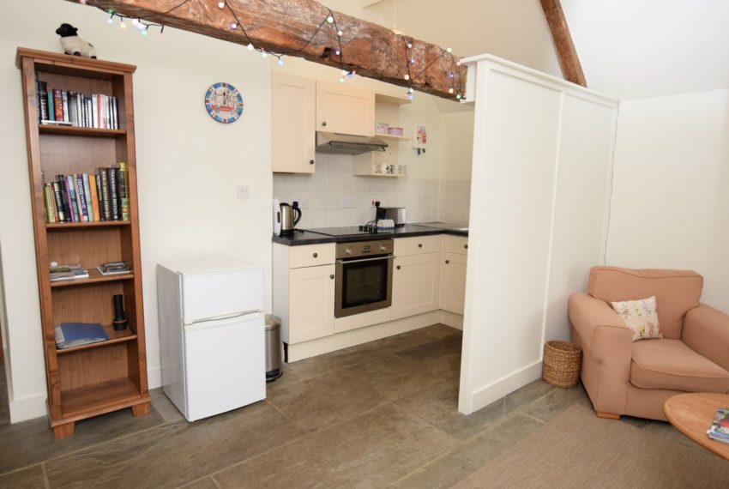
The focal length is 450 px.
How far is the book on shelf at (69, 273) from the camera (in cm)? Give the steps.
Edges: (49, 272), (88, 272)
True span ≈ 21.3 cm
Span in pixels = 88 - 49 = 39 px
Distance from the camera = focal length * true span / span in pixels = 450 * 21.3 / 39 = 245.8 cm
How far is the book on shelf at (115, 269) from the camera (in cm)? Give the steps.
Edges: (97, 270), (130, 266)
True span ≈ 19.1 cm
Span in pixels = sqrt((130 - 97)^2 + (270 - 266)^2) = 33 px
Distance from the camera = focal length * true span / span in pixels = 450 * 19.1 / 33 = 260.5 cm
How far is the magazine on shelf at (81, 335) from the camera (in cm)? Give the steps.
Edges: (55, 341), (107, 333)
True span ≈ 29.2 cm
Span in pixels = sqrt((107 - 55)^2 + (341 - 333)^2) = 53 px
Distance from the camera = focal length * true span / span in pixels = 450 * 29.2 / 53 = 247.9 cm
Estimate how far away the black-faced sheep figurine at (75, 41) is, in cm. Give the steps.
Edges: (62, 23), (95, 58)
True span ≈ 24.8 cm
Span in pixels = sqrt((95 - 62)^2 + (58 - 23)^2) = 48 px
Distance from the camera = focal length * true span / span in pixels = 450 * 24.8 / 48 = 232.5 cm
